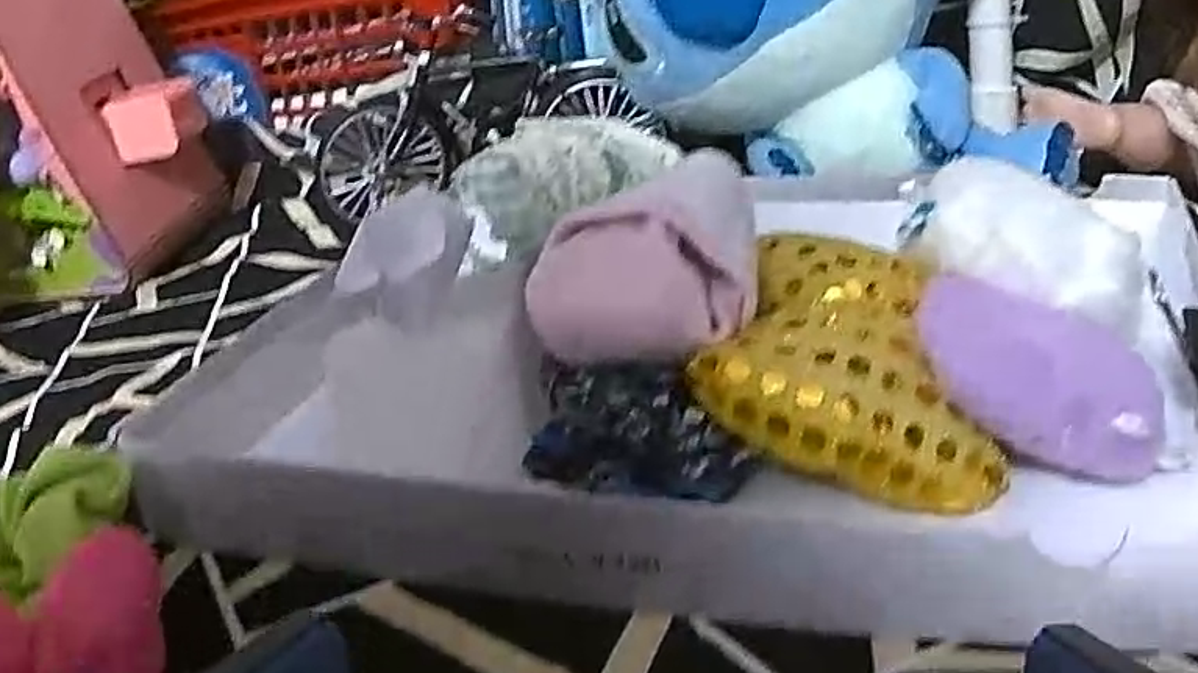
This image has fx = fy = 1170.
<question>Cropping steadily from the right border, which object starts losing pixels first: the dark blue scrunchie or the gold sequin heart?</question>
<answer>the gold sequin heart</answer>
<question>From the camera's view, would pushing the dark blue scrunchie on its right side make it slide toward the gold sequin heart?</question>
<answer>no</answer>
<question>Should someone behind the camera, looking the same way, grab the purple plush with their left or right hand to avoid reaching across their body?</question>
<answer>right</answer>
